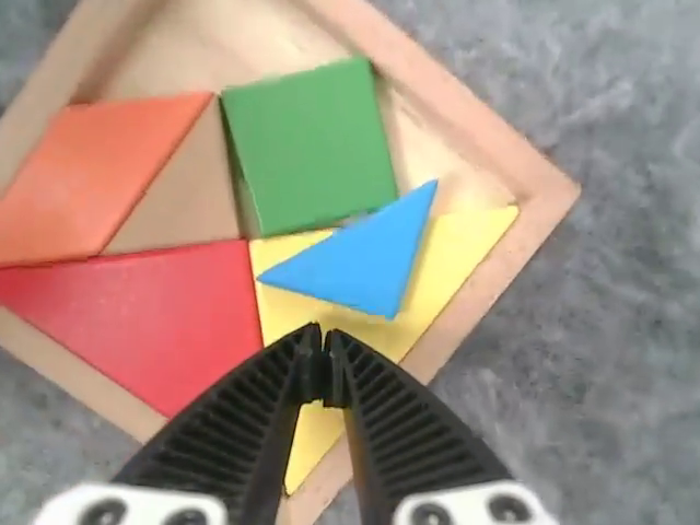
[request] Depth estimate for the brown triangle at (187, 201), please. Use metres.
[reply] 0.120 m
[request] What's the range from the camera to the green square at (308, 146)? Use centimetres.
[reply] 11.9 cm
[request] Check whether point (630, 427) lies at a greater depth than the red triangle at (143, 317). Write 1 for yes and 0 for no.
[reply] 1
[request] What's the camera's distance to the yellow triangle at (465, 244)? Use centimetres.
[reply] 12.7 cm
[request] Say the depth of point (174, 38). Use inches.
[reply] 4.7 in
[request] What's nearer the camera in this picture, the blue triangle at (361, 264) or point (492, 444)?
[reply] the blue triangle at (361, 264)
